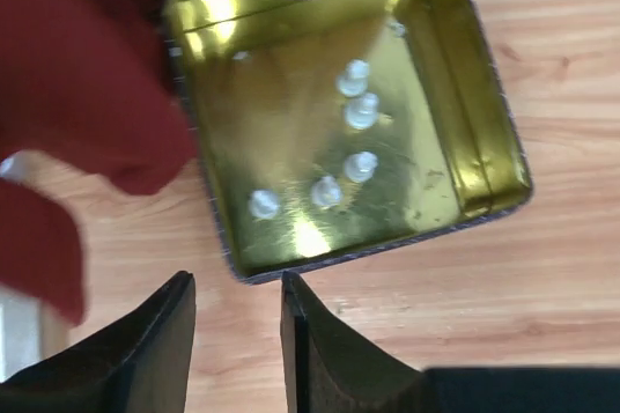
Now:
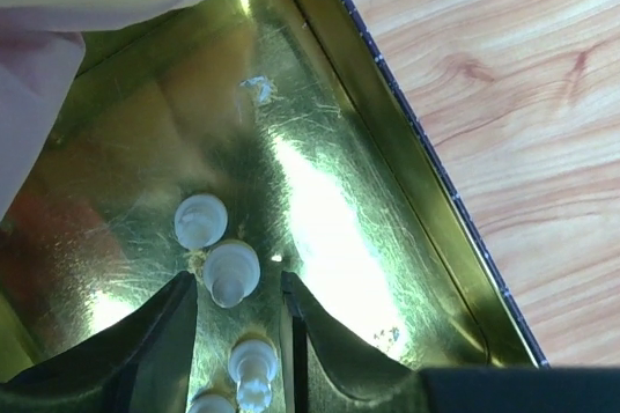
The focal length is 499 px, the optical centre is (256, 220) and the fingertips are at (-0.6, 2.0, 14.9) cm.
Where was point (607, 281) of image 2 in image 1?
[565, 184]
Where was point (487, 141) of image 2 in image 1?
[510, 91]
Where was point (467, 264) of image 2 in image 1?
[495, 154]
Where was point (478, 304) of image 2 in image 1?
[492, 175]
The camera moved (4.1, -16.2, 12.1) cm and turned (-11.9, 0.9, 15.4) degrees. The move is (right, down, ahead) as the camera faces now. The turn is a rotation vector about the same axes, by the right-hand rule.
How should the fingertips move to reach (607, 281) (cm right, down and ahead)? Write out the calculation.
In image 1: (565, 184)
Lens distortion: small
Corrected for the turn = (565, 184) rotated by (11.9, -0.9, -15.4) degrees = (535, -6)
Parallax in y = -6 - 281 = -287 px
Pixels from centre = -6 - 220 = -226 px
Depth = (focal length · move down - pixels from centre · move ahead) / parallax = (499 · (-16.2) - (-226) · 12.1) / (-287) = (-8083.8 - (-2734.6)) / (-287) = -5349.2 / (-287) = 18.6 cm
Right of the camera = (x - centre x) · depth / focal length = (607 - 256) · 18.6 / 499 = 13.1 cm
Down from the camera = (y - centre y) · depth / focal length = (281 - 220) · 18.6 / 499 = 2.3 cm
Offset = (right, down, depth) - fingertips = (13.1, 2.3, 18.6) - (-0.6, 2.0, 14.9) = (13.7, 0.3, 3.7) cm
Between the fingers? no
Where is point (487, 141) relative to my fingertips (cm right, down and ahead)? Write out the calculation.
In image 1: (510, 91)
Lens distortion: small
Corrected for the turn = (510, 91) rotated by (11.9, -0.9, -15.4) degrees = (462, -95)
Parallax in y = -95 - 141 = -236 px
Pixels from centre = -95 - 220 = -315 px
Depth = (focal length · move down - pixels from centre · move ahead) / parallax = (499 · (-16.2) - (-315) · 12.1) / (-236) = (-8083.8 - (-3811.5)) / (-236) = -4272.3 / (-236) = 18.1 cm
Right of the camera = (x - centre x) · depth / focal length = (487 - 256) · 18.1 / 499 = 8.4 cm
Down from the camera = (y - centre y) · depth / focal length = (141 - 220) · 18.1 / 499 = -2.9 cm
Offset = (right, down, depth) - fingertips = (8.4, -2.9, 18.1) - (-0.6, 2.0, 14.9) = (9.0, -4.9, 3.2) cm
Between the fingers? no
